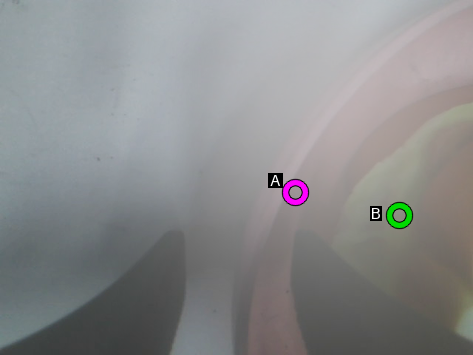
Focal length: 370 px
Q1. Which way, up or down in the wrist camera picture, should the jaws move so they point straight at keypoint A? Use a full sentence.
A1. Going by the hand-eye camera, the hand must shift toward keypoint A up.

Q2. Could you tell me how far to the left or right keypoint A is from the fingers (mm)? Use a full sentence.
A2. Laterally, keypoint A lies away from the gripper tips by 20 millimetres to the right.

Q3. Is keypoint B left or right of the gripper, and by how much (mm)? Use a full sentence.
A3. Measured left/right from the fingertips, keypoint B sits 53 millimetres to the right.

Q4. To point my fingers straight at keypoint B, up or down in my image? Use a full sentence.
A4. For the fingers to point right at keypoint B, the wrist-cam view says move up.

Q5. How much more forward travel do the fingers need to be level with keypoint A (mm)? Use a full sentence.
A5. In the pointing direction, the distance still to close between the jaws and keypoint A is 9 millimetres.

